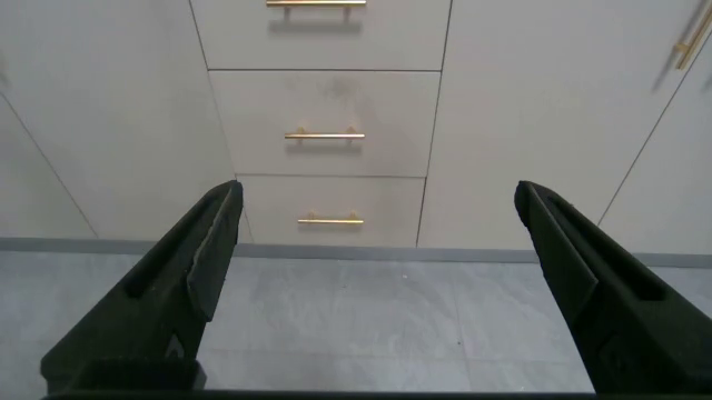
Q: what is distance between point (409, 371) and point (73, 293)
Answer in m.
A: They're about 0.874 metres apart.
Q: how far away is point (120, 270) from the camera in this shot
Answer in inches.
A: I'd say 39.0 inches.
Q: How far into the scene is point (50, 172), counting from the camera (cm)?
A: Around 82.1 centimetres.
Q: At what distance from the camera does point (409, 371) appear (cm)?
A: Somewhere near 78.6 centimetres.
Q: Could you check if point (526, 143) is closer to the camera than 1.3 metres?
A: yes
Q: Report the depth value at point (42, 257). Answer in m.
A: Depth: 1.029 metres.
